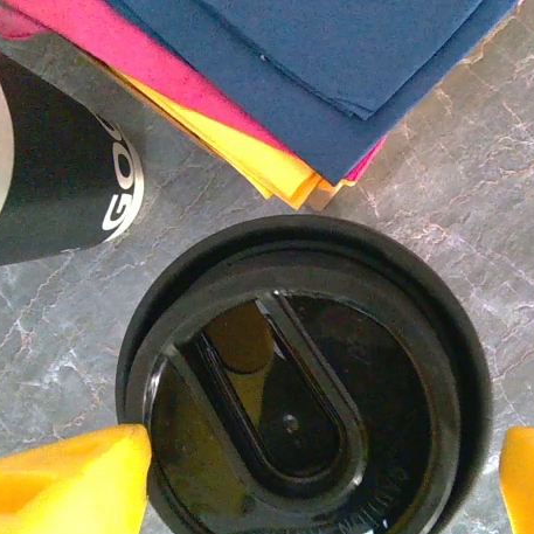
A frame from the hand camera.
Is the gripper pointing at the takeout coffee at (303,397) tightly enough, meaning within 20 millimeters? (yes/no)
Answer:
Yes.
